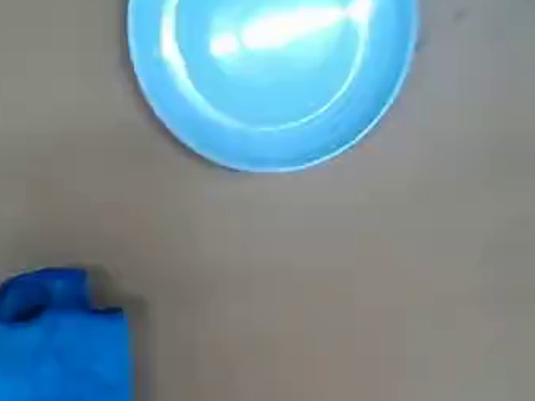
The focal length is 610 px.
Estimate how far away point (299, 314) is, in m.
0.496
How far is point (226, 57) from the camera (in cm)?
43.4
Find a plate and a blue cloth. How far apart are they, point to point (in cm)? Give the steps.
Plate: pixel (272, 13), depth ≈ 42.8 cm
Blue cloth: pixel (57, 384), depth ≈ 46.2 cm
Gap in the image plane ≈ 31.2 cm
Depth gap = 46.2 - 42.8 = 3.4 cm
Total distance = √(gap in the image plane² + depth gap²) = √(31.2² + 3.4²) = 31.4 cm
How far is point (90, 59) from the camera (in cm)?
43.5
